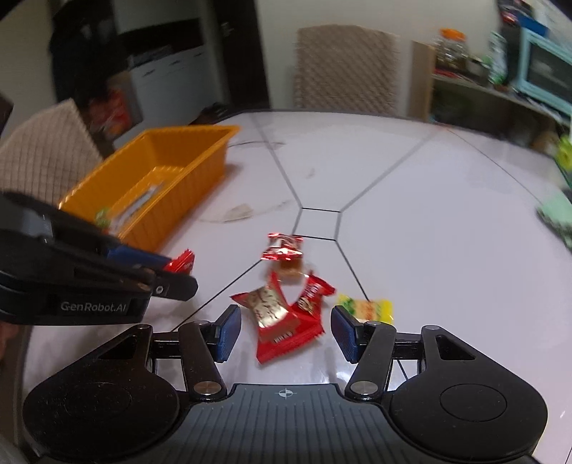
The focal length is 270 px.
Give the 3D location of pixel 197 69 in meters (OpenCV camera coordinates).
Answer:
(-0.947, -1.902, 2.275)

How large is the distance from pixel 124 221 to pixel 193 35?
297.2cm

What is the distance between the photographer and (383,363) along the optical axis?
0.222ft

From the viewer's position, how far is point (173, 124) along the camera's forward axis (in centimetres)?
220.8

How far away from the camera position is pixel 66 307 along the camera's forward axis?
7.4 cm

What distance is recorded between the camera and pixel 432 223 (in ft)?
0.89

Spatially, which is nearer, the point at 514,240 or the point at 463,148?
the point at 514,240

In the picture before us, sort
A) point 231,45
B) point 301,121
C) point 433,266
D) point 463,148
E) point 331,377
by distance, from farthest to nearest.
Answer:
point 231,45, point 301,121, point 463,148, point 433,266, point 331,377

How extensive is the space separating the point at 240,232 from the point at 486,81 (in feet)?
3.56

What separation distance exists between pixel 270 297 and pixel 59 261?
0.463 ft

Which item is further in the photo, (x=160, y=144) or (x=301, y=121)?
(x=301, y=121)

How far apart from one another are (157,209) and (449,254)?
0.986 ft

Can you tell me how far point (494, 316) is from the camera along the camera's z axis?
0.18 metres

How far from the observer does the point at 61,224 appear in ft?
0.39

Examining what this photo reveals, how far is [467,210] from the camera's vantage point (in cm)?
27.9

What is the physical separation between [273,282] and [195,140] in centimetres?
27.9

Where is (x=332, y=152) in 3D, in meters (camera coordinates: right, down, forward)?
(0.072, -0.148, 0.395)

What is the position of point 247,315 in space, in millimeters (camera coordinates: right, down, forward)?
(-32, 57, 218)

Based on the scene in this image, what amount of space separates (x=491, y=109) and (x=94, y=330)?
1.60 metres

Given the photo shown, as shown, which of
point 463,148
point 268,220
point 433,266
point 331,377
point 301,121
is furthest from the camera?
point 301,121

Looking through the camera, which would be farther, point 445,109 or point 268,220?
point 445,109

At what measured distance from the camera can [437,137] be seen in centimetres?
42.2

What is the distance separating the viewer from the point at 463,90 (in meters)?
0.92
